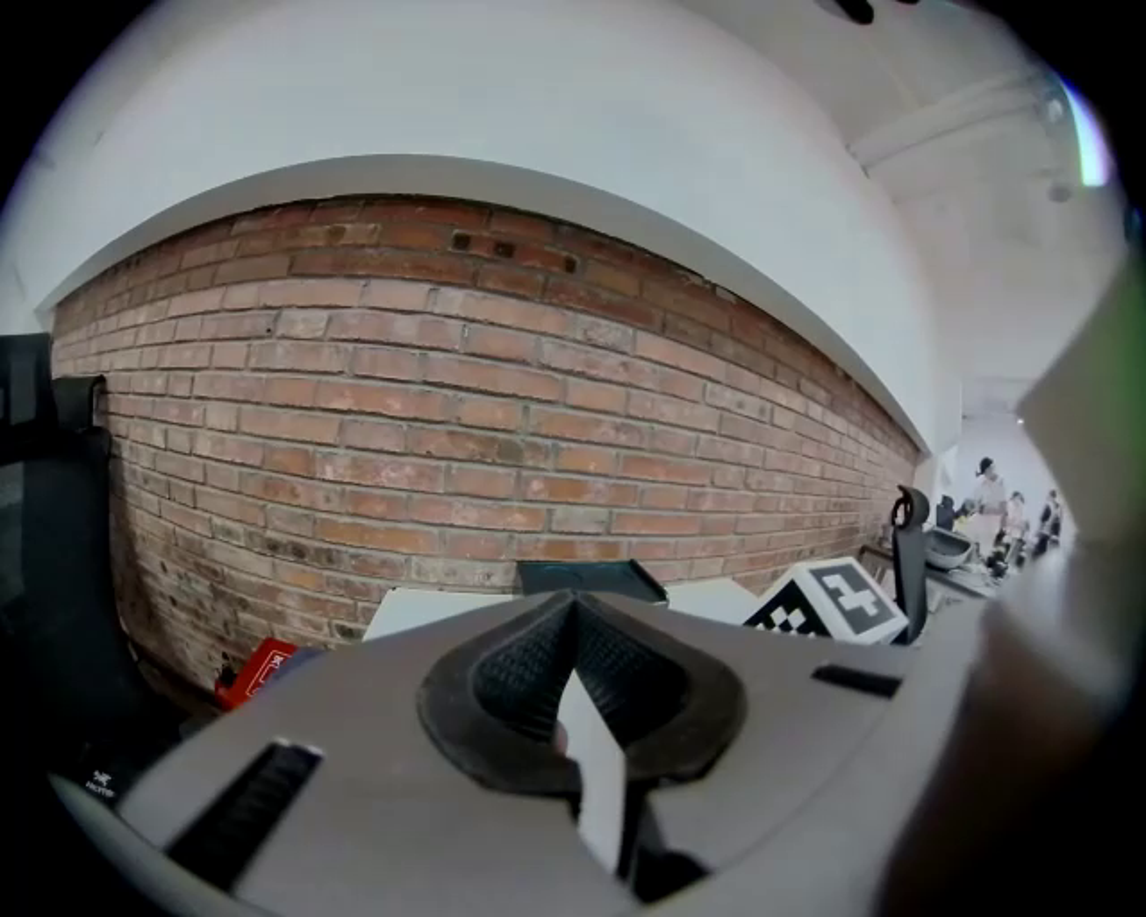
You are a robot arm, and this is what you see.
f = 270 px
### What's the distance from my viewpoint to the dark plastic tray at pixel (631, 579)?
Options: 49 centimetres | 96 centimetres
49 centimetres

